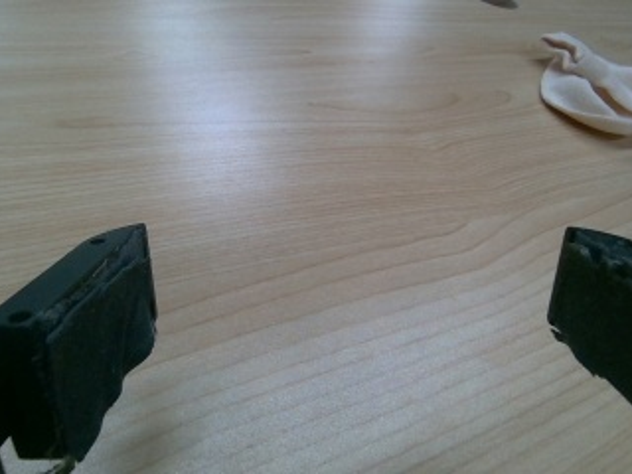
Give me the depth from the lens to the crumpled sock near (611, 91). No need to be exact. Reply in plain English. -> Seen from the camera, the crumpled sock near (611, 91) lies at a depth of 27 cm.
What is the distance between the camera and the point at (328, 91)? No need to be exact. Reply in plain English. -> Looking through the camera, the point at (328, 91) is about 24 cm away.
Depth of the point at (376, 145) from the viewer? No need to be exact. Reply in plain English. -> Along the camera's viewing axis, the point at (376, 145) is 21 cm out.
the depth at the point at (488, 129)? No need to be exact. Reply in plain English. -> In this image, the depth of the point at (488, 129) is roughly 24 cm.
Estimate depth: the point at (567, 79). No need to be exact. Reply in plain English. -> From where the picture was taken, the point at (567, 79) is about 28 cm away.
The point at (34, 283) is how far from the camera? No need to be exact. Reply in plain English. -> The camera is separated from the point at (34, 283) by 7 cm.
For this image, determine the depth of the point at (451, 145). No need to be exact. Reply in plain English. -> The camera sees the point at (451, 145) at a depth of 22 cm.
